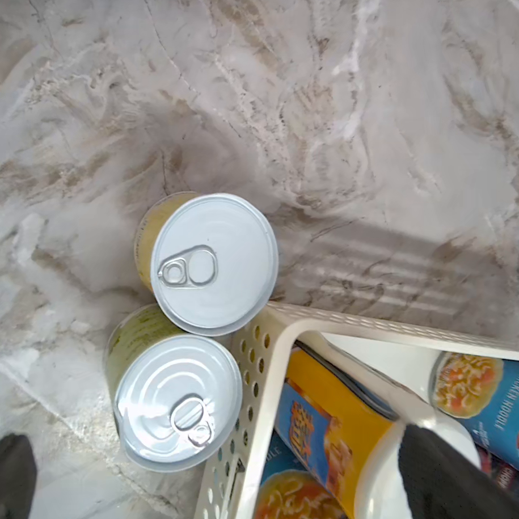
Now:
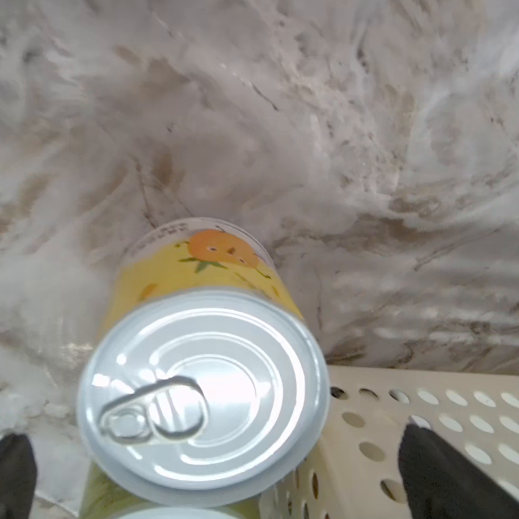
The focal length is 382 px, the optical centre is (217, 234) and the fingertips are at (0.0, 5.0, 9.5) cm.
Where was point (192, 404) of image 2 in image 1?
[210, 264]
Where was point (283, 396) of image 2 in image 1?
[255, 266]
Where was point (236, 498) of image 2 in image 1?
[227, 331]
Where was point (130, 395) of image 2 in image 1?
[178, 254]
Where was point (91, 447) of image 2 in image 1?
[154, 288]
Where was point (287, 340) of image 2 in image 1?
[258, 230]
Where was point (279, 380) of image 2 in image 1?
[254, 255]
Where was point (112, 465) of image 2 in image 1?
[163, 302]
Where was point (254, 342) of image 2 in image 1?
[243, 230]
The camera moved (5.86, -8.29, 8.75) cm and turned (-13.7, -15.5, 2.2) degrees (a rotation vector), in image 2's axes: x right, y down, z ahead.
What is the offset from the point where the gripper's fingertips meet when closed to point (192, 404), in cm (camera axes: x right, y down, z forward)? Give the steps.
In image 1: (210, 264)
Lens distortion: small
With the camera's turn undone = (210, 264) rotated by (13.7, 15.5, -2.2) degrees = (316, 169)
Parallax in y = 169 − 404 = -235 px
Pixels from centre = 169 − 234 = -65 px
Depth = (focal length × move down − pixels from centre × move ahead) / parallax = (382 × (-8.29) − (-65) × 8.75) / (-235) = (-3166.78 − (-568.75)) / (-235) = -2598.03 / (-235) = 11.1 cm
Right of the camera ≈ -0.7 cm
Down from the camera ≈ 4.6 cm
Offset = (right, down, depth) − fingertips = (-0.7, 4.6, 11.1) − (0.0, 5.0, 9.5) = (-0.7, -0.4, 1.6) cm
Between the fingers? no
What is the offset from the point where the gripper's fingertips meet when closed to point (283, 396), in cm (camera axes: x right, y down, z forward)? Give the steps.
In image 1: (255, 266)
Lens distortion: small
With the camera's turn undone = (255, 266) rotated by (13.7, 15.5, -2.2) degrees = (366, 169)
Parallax in y = 169 − 396 = -227 px
Pixels from centre = 169 − 234 = -65 px
Depth = (focal length × move down − pixels from centre × move ahead) / parallax = (382 × (-8.29) − (-65) × 8.75) / (-227) = (-3166.78 − (-568.75)) / (-227) = -2598.03 / (-227) = 11.4 cm
Right of the camera ≈ 2.0 cm
Down from the camera ≈ 4.5 cm
Offset = (right, down, depth) − fingertips = (2.0, 4.5, 11.4) − (0.0, 5.0, 9.5) = (2.0, -0.5, 1.9) cm
Between the fingers? no
